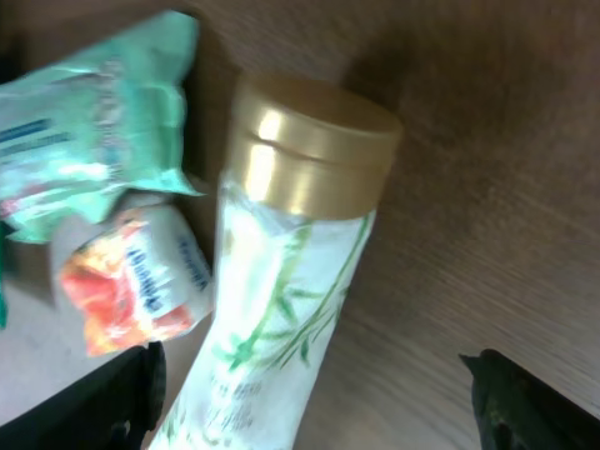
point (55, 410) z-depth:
2.6in
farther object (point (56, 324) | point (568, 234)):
point (56, 324)
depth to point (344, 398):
6.9in
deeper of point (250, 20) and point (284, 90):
point (250, 20)
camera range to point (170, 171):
5.9in
